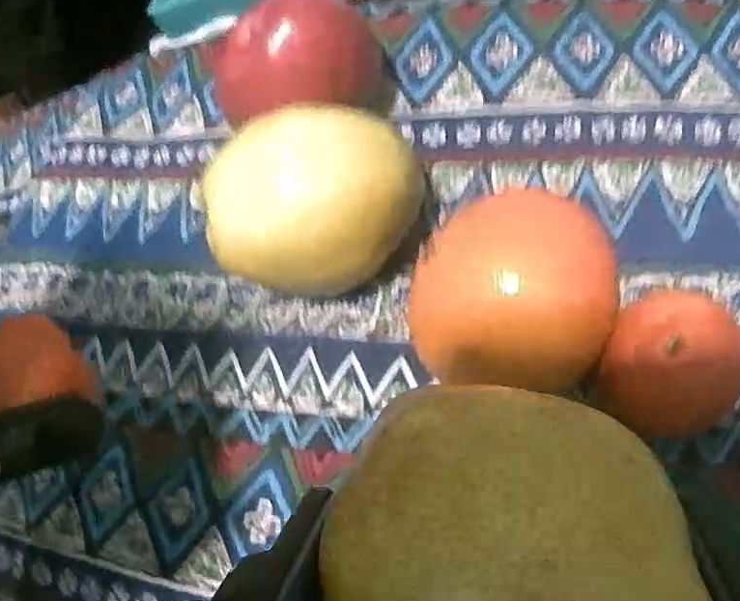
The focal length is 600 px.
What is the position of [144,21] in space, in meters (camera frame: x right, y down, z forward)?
(-0.336, -0.390, 0.738)

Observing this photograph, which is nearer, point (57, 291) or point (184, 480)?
point (184, 480)

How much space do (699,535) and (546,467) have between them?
3.1 centimetres

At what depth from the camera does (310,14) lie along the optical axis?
0.22 metres

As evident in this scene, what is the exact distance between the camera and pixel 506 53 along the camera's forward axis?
9.73 inches

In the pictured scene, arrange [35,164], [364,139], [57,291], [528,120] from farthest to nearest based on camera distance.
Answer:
[35,164], [57,291], [528,120], [364,139]

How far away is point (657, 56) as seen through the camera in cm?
22.3

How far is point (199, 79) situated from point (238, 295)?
5.46 inches

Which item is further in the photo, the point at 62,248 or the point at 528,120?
the point at 62,248

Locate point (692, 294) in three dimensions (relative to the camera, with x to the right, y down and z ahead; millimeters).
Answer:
(90, -3, 151)

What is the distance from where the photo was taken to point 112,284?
0.27 m

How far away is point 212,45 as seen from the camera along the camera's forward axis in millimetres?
313

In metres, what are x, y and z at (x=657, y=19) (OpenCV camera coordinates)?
(0.121, -0.131, 0.225)

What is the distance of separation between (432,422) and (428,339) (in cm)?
7.2

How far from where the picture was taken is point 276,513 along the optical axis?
0.20 m

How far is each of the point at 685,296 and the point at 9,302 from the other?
0.995ft

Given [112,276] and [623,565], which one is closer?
[623,565]

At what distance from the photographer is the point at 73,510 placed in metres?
0.22

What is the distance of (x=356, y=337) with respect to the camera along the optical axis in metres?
0.22

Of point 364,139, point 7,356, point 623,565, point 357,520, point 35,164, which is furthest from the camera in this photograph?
point 35,164

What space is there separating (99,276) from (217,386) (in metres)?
0.09

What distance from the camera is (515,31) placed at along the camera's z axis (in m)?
0.25

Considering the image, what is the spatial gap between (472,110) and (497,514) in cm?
20.6
